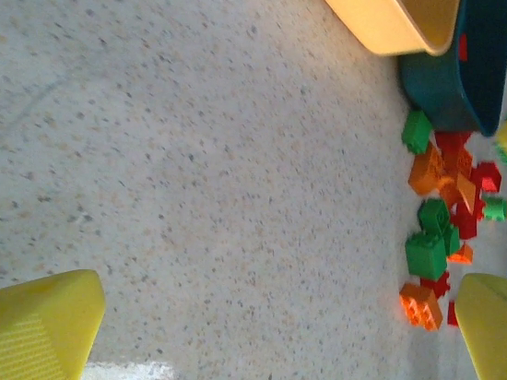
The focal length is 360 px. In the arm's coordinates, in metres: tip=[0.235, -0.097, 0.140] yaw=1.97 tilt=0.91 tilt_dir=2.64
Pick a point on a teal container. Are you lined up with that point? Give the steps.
Teal container: pixel (459, 93)
Going straight down, the gripper lands at: (103, 231)
Error right in the image: about 0.308 m
Error up in the image: about 0.108 m
Image right, in the arm's axes = (cos(yaw), sin(yaw)) = (cos(1.97), sin(1.97)) = (-0.389, 0.921)
Image up, in the arm's axes = (-sin(yaw), cos(yaw)) = (-0.921, -0.389)
Move = error right * image right + error up * image up = 0.308 * (-0.389, 0.921) + 0.108 * (-0.921, -0.389) = (-0.219, 0.242) m
Goal = tip + move = (0.235, -0.097) + (-0.219, 0.242) = (0.016, 0.145) m
Distance to move = sqrt((-0.219)^2 + 0.242^2) = 0.326 m
Lined up (within 0.02 m)? 0.326 >= 0.02, so no
